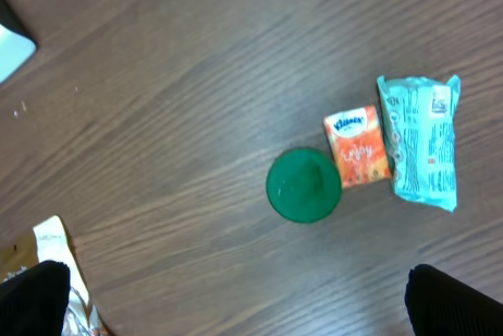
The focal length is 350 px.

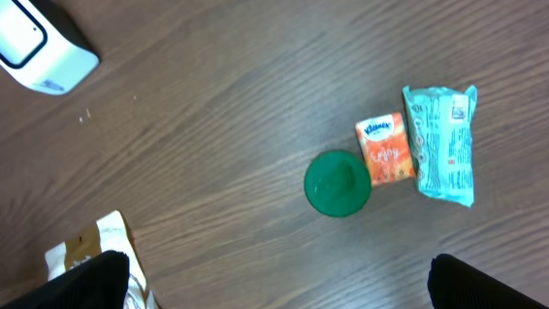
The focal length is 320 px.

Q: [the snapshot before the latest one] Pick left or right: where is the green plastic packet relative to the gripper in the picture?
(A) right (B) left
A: A
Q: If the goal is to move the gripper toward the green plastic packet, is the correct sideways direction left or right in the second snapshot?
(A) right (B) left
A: A
